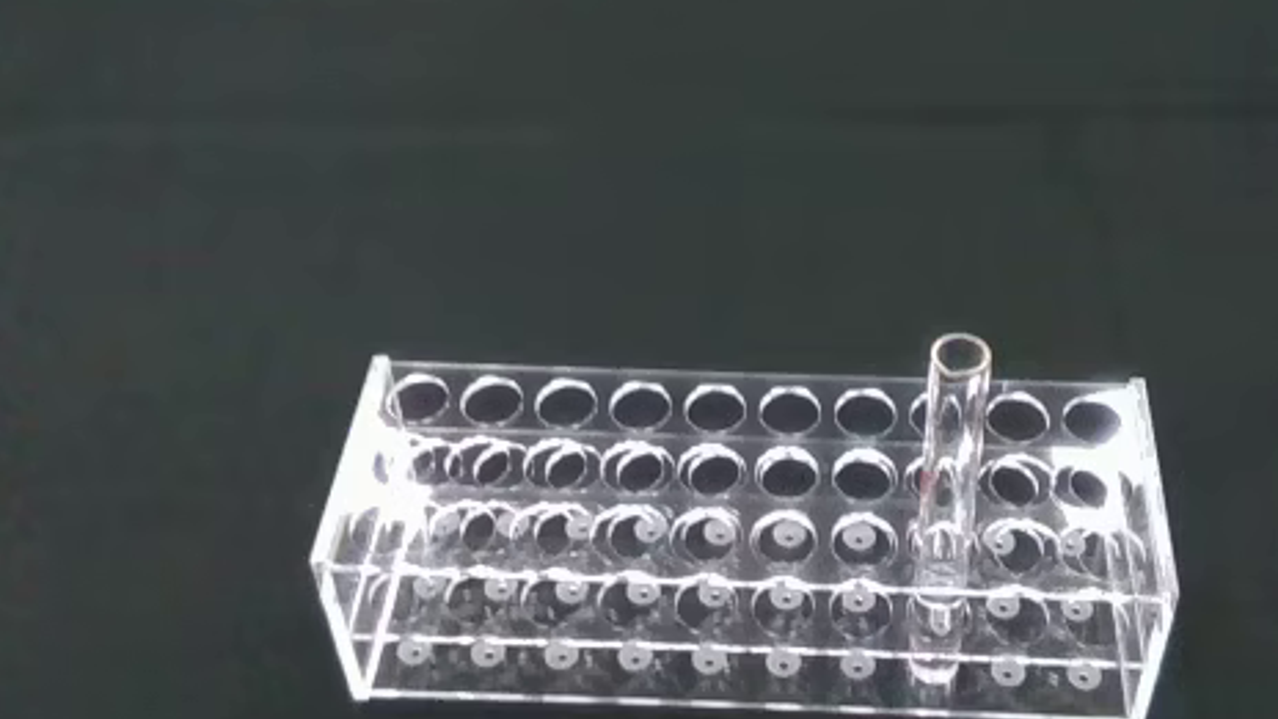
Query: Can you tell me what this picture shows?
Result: A clear plastic rack with rows of round holes stands on a dark surface, holding a single clear tube.
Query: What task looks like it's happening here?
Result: It looks like a test tube is being placed into or taken out of a rack.
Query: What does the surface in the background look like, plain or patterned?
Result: Plain and dark
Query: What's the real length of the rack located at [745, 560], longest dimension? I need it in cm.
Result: 24.7 cm
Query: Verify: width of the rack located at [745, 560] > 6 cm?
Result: Yep
